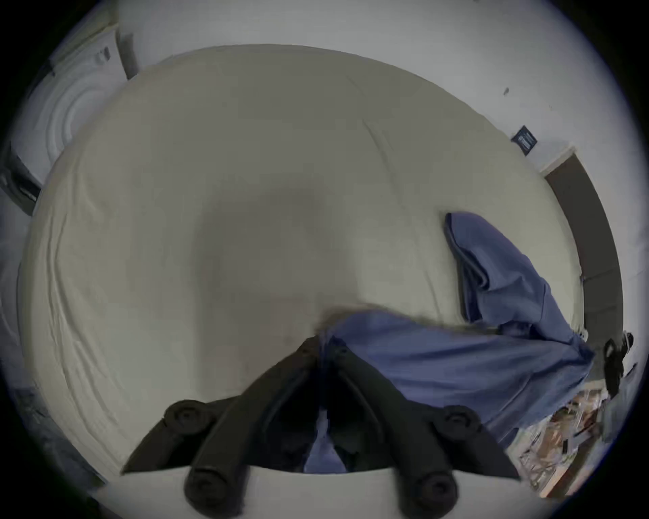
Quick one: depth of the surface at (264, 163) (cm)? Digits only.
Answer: 15.0
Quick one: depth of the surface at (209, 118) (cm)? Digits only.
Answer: 16.1
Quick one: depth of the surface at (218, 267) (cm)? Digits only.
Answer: 11.9
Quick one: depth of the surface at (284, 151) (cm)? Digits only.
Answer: 15.9
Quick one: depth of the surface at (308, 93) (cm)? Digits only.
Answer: 20.6
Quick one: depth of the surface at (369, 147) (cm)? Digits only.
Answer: 18.3
